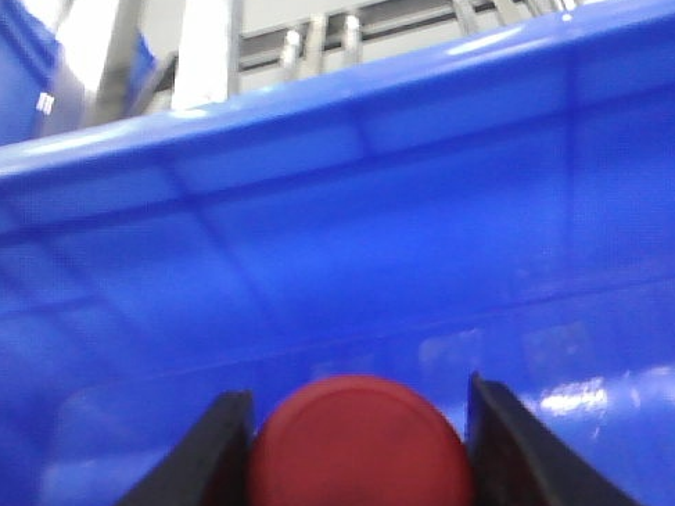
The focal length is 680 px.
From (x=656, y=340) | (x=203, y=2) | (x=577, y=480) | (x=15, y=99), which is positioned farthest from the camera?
(x=203, y=2)

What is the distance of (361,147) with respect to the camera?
0.241 metres

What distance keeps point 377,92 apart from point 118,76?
1.321 ft

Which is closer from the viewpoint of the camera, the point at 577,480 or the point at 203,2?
the point at 577,480

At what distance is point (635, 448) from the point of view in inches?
11.42

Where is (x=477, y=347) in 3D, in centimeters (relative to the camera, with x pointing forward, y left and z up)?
(33.2, -6.8, -4.6)

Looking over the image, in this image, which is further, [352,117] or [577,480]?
[352,117]

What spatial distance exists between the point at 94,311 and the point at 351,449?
0.765 ft

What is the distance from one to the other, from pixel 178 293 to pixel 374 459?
0.213 m

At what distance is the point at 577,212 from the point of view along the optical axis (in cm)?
28.0

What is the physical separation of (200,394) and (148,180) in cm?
14.5

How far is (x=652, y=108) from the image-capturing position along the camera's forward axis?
238 mm

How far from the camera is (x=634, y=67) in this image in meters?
0.223

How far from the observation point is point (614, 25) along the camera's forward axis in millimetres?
211

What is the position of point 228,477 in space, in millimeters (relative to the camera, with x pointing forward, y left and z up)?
(94, 15, -31)

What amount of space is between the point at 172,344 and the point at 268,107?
0.511 ft

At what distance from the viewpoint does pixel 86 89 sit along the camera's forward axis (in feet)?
1.754

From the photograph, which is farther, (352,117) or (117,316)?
(117,316)

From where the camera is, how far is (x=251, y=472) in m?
0.104

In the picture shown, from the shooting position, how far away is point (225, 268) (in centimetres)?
29.3

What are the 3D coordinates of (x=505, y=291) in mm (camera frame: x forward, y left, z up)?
(324, -80, -18)

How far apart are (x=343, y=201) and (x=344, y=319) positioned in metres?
0.087

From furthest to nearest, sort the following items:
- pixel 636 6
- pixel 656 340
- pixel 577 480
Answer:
pixel 656 340
pixel 636 6
pixel 577 480
